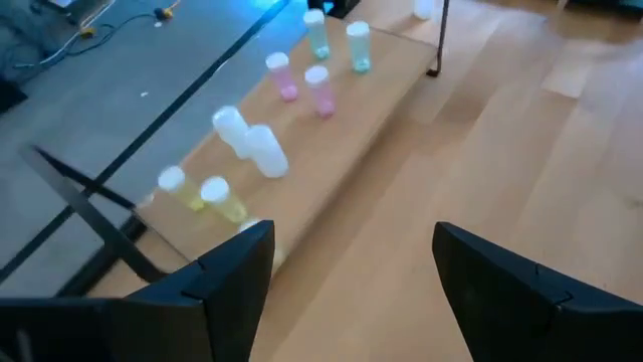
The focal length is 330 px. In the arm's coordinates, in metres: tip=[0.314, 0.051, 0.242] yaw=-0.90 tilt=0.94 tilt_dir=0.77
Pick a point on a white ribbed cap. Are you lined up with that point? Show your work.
White ribbed cap: at (313, 16)
Where the gripper would land if it went straight down: (369, 344)
Error right in the picture ≈ -0.040 m
Error up in the picture ≈ 0.369 m
Picture right, in the arm's axes = (cos(yaw), sin(yaw)) = (cos(-0.90), sin(-0.90)) = (0.622, -0.783)
Picture up, in the arm's axes = (-sin(yaw), cos(yaw)) = (0.783, 0.622)
Move = error right × picture right + error up × picture up = -0.040 × (0.622, -0.783) + 0.369 × (0.783, 0.622) = (0.264, 0.261) m
Goal = tip + move = (0.314, 0.051) + (0.264, 0.261) = (0.578, 0.312) m
Length of the move = √(0.264² + 0.261²) = 0.371 m
Lined up (within 0.02 m)? 0.371 ≥ 0.02, so no
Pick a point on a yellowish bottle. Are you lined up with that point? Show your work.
Yellowish bottle: at (175, 184)
Where the gripper would land if it went straight down: (369, 344)
Error right in the picture ≈ -0.182 m
Error up in the picture ≈ 0.137 m
Picture right, in the arm's axes = (cos(yaw), sin(yaw)) = (cos(-0.90), sin(-0.90)) = (0.622, -0.783)
Picture up, in the arm's axes = (-sin(yaw), cos(yaw)) = (0.783, 0.622)
Move = error right × picture right + error up × picture up = -0.182 × (0.622, -0.783) + 0.137 × (0.783, 0.622) = (-0.006, 0.228) m
Goal = tip + move = (0.314, 0.051) + (-0.006, 0.228) = (0.308, 0.279) m
Length of the move = √((-0.006)² + 0.228²) = 0.228 m
Lined up (within 0.02 m)? 0.228 ≥ 0.02, so no
